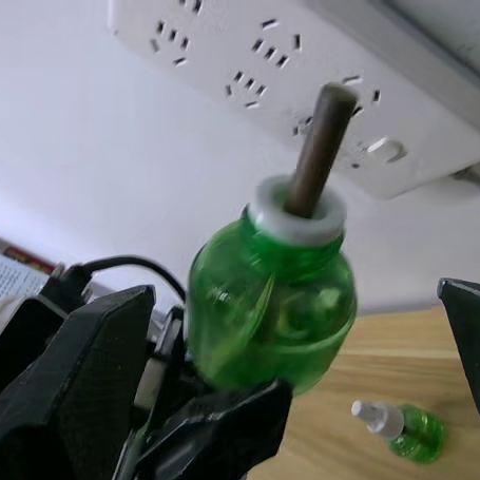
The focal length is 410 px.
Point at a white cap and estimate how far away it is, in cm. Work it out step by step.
Location: (383, 417)
Edges: (351, 407), (403, 427)
Apparent size = sqrt((403 - 351)^2 + (427 - 407)^2) = 56 px
Physical size: about 4.6 cm
Distance = focal length * physical size / apparent size = 410 * 4.6 / 56 = 33.7 cm
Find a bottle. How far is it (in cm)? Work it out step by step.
Location: (414, 432)
Edges: (352, 411), (442, 444)
Apparent size = sqrt((442 - 352)^2 + (444 - 411)^2) = 96 px
Physical size: about 8.5 cm
Distance = focal length * physical size / apparent size = 410 * 8.5 / 96 = 36.3 cm
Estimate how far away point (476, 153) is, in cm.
18.3
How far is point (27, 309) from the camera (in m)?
0.15
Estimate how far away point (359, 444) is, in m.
0.46
